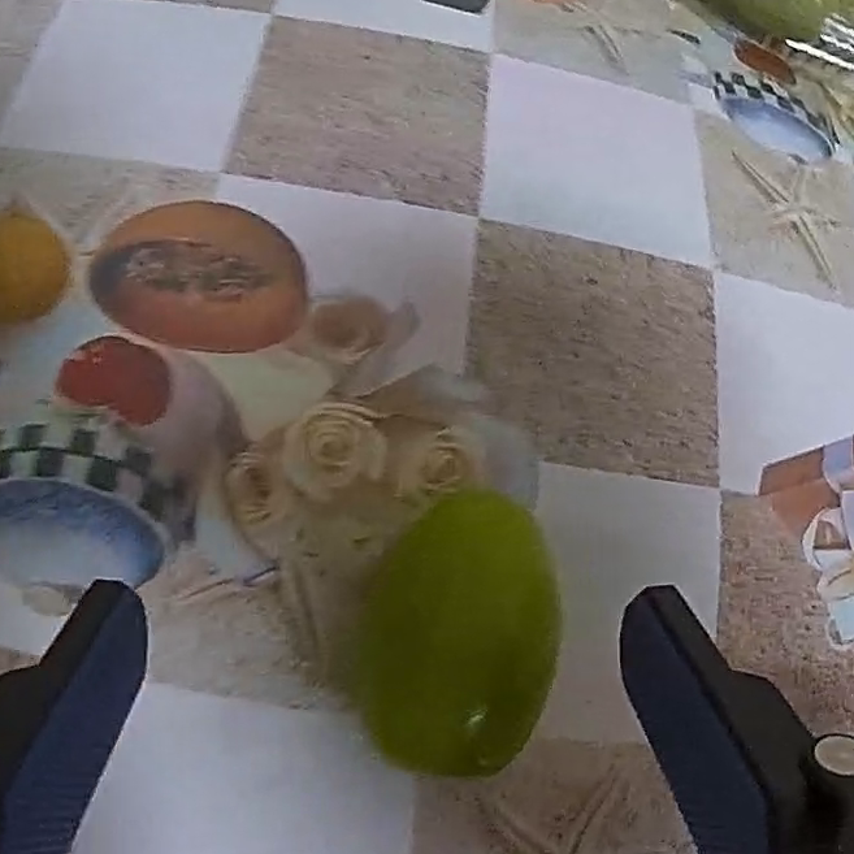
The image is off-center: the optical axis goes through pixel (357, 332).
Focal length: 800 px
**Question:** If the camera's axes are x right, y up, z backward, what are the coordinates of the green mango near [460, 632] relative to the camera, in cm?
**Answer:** 1.4, -4.3, -13.1

